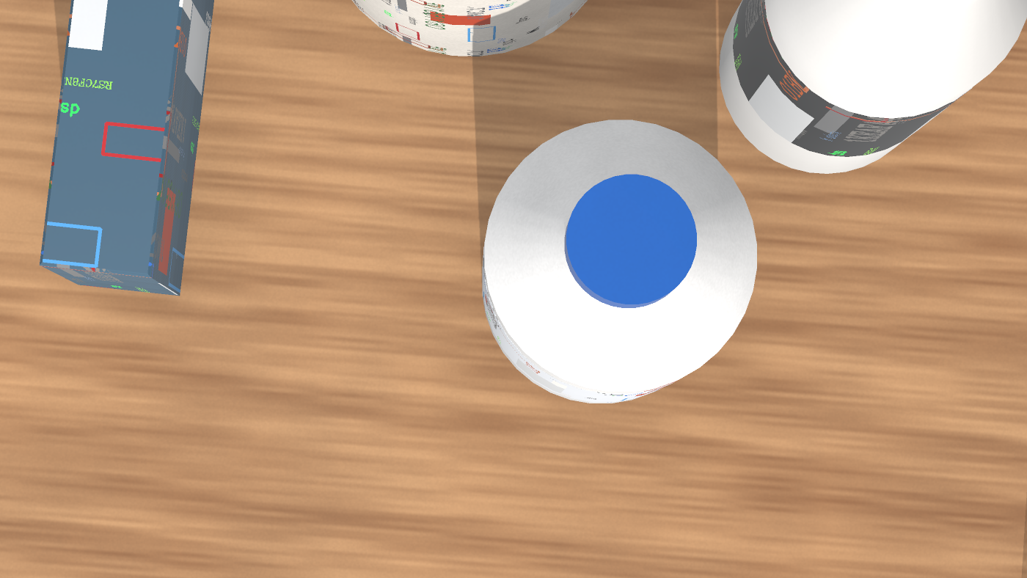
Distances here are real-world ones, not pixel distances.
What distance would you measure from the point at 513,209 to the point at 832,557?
165 millimetres

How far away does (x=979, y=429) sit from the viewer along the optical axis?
2.446 feet

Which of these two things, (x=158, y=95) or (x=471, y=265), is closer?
(x=158, y=95)

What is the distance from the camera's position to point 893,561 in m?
0.743

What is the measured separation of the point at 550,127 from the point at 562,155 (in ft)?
0.357

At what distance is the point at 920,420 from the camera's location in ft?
2.446

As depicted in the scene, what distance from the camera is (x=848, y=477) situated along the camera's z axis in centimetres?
74.4

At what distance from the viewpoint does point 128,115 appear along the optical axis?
2.223 feet

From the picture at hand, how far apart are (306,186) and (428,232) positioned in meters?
0.037

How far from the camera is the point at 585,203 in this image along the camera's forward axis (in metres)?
0.606

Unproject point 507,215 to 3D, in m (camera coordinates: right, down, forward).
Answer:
(-0.001, -0.018, 0.643)

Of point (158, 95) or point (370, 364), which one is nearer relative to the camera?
point (158, 95)

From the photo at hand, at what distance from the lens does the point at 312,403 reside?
0.743 meters

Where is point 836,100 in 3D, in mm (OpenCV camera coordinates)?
(77, -45, 629)

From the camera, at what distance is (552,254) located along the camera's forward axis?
0.626 m

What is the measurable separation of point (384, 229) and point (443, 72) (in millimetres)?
48

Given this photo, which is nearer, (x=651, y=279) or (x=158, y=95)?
(x=651, y=279)

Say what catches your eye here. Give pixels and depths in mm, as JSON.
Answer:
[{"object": "bottle", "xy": [616, 261], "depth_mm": 605}]
